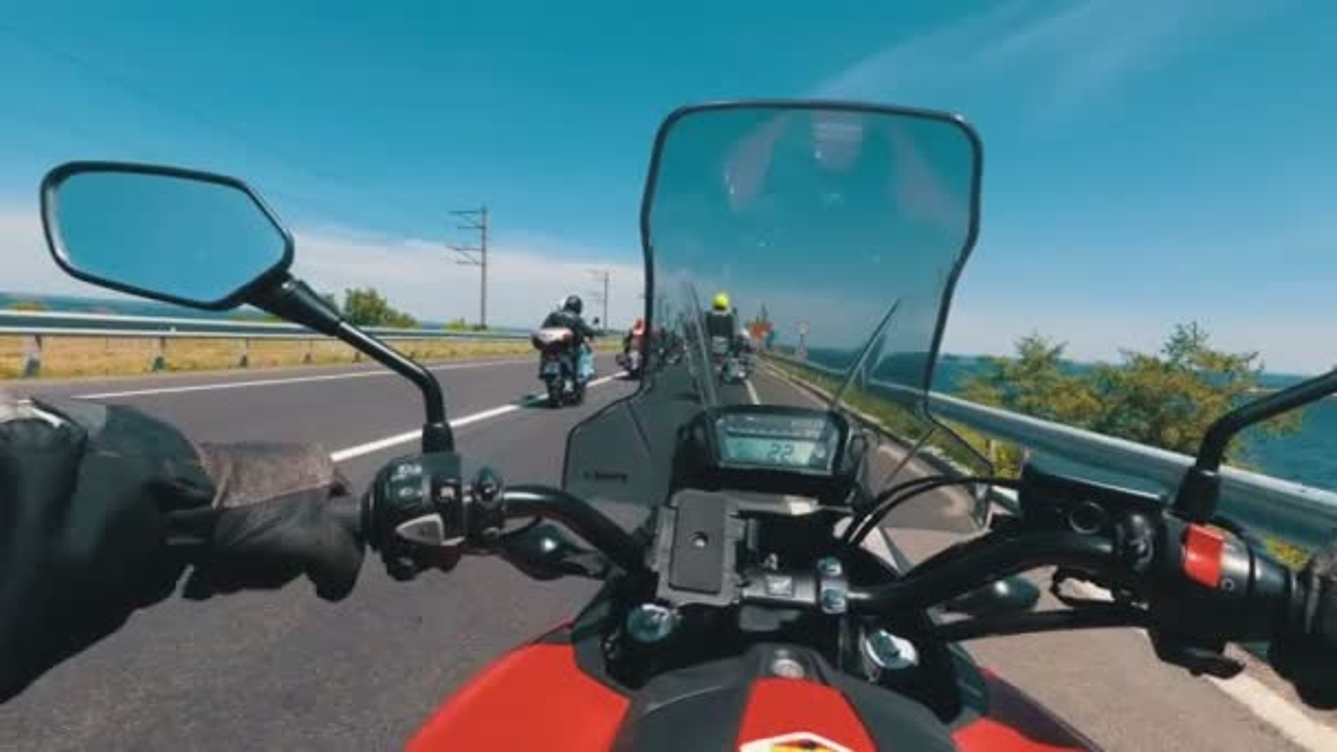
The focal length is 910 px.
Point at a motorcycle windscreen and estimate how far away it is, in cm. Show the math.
Location: (792, 280)
Opposite edges: (581, 495), (951, 117)
Apparent size = √((951 − 581)² + (495 − 117)²) = 529 px
Actual size ≈ 47.0 cm
Distance = focal length × actual size ÷ apparent size = 910 × 47.0 ÷ 529 = 80.9 cm
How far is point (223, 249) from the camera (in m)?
0.694
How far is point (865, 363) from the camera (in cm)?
80.4
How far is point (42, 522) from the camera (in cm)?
49.5
